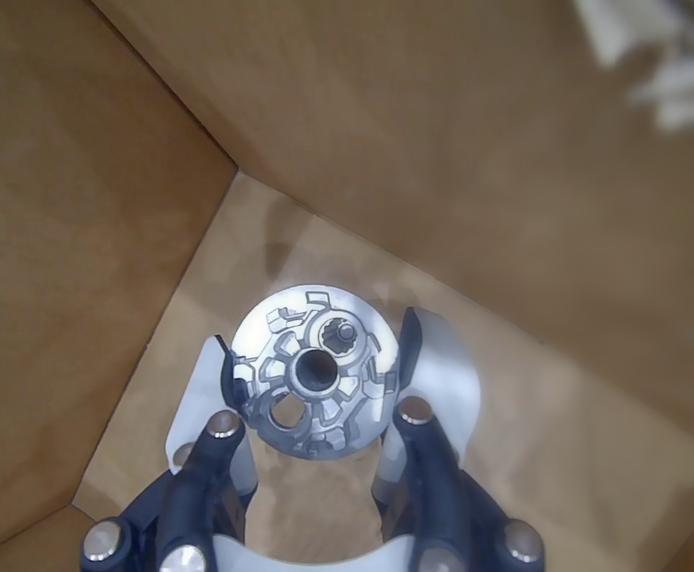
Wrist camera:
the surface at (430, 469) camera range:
75mm
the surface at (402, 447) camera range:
84mm
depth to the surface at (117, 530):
65mm
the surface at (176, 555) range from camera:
55mm
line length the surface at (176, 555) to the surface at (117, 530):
21mm
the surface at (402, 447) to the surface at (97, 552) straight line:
69mm
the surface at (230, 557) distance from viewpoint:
59mm
